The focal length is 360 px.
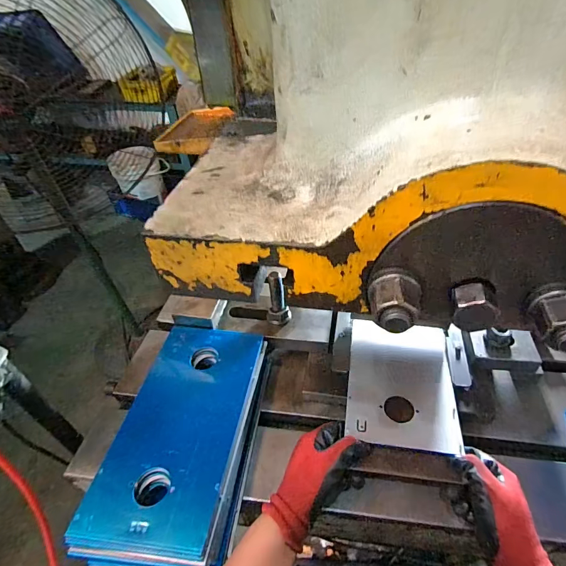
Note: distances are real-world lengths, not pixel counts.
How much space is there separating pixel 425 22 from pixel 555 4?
0.063 m

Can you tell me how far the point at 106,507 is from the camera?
16.25 inches

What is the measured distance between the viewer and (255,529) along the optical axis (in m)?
0.379

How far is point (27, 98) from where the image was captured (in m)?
1.069

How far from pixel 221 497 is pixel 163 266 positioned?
0.291 metres

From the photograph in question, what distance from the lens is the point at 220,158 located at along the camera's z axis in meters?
0.346

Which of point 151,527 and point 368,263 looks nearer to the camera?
point 368,263

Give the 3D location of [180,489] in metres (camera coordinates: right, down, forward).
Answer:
(-0.113, 0.235, 0.423)

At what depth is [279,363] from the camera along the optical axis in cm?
59.2

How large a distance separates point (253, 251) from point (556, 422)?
53.8 cm

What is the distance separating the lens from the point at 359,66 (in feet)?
0.690

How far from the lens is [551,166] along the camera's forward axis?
177mm

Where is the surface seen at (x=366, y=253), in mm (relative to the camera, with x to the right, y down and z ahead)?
(58, -20, 238)

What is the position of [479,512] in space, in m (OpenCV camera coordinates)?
(0.212, 0.246, 0.364)

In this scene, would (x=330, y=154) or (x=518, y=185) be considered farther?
(x=330, y=154)

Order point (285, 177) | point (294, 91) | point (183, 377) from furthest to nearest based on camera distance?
point (183, 377) → point (285, 177) → point (294, 91)

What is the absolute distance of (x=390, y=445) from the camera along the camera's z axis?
426 millimetres

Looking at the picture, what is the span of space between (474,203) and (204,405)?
42.2 cm

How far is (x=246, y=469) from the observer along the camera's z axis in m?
0.483

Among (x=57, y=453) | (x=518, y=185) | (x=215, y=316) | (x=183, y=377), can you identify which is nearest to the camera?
(x=518, y=185)

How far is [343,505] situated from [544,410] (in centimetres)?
34.0

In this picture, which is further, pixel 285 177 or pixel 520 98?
pixel 285 177

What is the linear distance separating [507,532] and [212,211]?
41.5 centimetres
